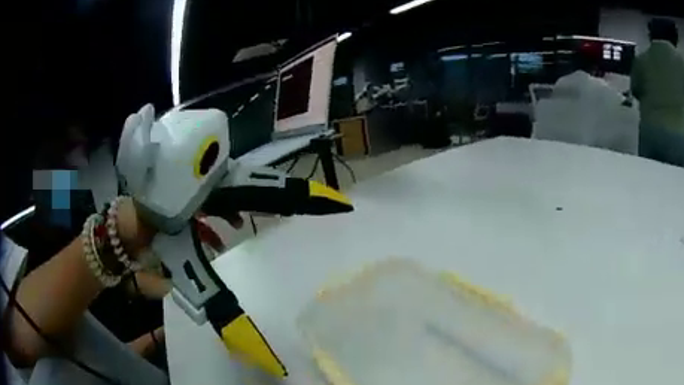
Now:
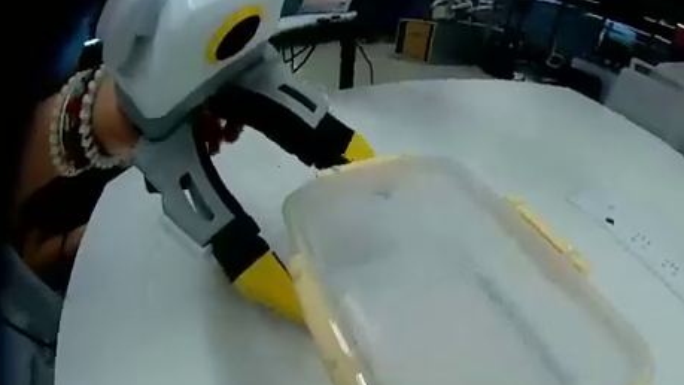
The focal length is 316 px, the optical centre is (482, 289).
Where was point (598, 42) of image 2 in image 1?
[512, 79]
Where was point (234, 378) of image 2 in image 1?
[381, 332]
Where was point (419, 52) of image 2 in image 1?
[359, 148]
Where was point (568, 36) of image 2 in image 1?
[484, 84]
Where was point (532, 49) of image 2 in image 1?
[458, 110]
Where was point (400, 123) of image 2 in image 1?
[401, 200]
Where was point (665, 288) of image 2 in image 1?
[605, 230]
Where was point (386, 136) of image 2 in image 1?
[399, 210]
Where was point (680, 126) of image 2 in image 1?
[601, 126]
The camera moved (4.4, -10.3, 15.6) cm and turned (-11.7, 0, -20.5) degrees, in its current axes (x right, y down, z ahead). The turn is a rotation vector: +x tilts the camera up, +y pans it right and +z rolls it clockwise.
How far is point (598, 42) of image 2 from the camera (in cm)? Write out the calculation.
In image 1: (512, 79)
Lens distortion: too large to triangulate
Estimated depth ≈ 327.2 cm
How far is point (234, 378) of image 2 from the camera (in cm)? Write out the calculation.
In image 1: (381, 332)
Lens distortion: too large to triangulate
Estimated depth ≈ 13.1 cm
